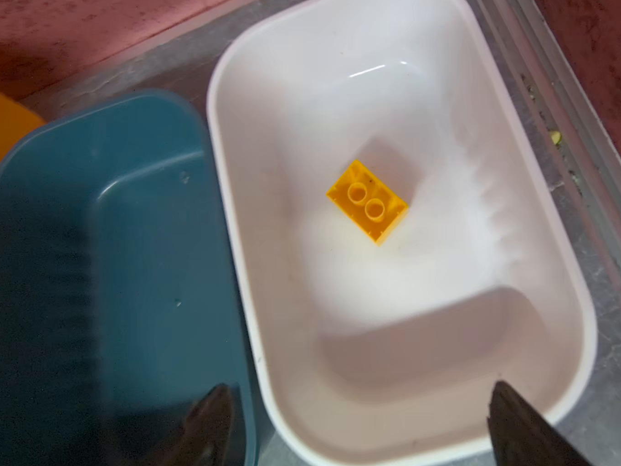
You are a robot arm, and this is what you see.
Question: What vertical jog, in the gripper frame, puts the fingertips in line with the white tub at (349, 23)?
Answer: Go 10.9 cm up.

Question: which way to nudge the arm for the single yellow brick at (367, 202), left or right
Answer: From what I can see, right.

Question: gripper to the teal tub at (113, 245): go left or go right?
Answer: Going by the photo, left.

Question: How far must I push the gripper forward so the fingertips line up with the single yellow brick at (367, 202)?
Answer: Still 13.2 cm.

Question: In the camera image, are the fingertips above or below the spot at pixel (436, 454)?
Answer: The fingertips appear above the spot at pixel (436, 454) in the camera image.

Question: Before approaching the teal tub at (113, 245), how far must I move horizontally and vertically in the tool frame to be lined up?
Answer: You'd move 19.8 cm left and 3.9 cm down.

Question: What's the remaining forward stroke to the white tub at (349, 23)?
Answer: 18.0 cm ahead.

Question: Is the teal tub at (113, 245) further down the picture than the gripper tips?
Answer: No.

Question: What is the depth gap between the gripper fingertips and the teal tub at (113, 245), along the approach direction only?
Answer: 16.1 cm more.

